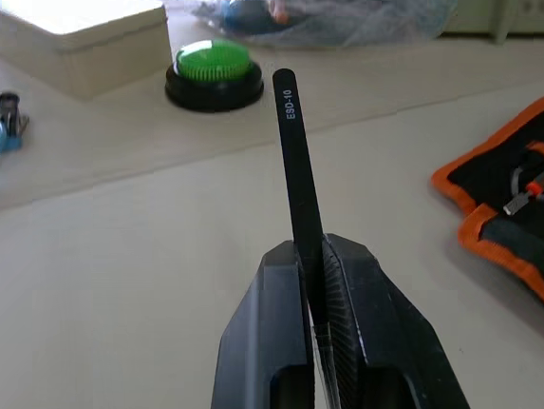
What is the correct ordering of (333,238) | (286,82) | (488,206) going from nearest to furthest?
1. (333,238)
2. (286,82)
3. (488,206)

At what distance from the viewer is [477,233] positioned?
211mm

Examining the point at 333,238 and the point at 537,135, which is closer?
the point at 333,238

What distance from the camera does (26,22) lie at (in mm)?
342

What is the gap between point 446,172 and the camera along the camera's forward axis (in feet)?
0.866

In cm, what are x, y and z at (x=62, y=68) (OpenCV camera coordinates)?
(-19.0, -12.3, 33.9)

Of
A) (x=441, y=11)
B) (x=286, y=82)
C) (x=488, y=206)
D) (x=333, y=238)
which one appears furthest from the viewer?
(x=441, y=11)

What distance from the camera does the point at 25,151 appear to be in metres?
0.300

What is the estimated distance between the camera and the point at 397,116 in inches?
13.60

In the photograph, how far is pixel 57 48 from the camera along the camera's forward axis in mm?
329

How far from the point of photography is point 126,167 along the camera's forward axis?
287 mm

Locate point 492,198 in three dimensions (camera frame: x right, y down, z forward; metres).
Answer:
(0.143, -0.004, 0.240)

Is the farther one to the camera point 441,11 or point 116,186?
point 441,11

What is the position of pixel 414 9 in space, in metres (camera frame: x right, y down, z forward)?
(0.164, -0.225, 0.431)

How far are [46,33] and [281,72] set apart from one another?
0.305 metres

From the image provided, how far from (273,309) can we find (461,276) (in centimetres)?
18.8

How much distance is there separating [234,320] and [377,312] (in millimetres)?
26

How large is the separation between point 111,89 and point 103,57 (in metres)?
0.034

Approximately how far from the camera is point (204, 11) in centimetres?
48.6

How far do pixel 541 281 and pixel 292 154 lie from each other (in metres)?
0.156

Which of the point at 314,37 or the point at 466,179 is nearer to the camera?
the point at 466,179

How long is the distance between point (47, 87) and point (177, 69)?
14.5cm

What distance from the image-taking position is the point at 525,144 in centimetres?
26.7
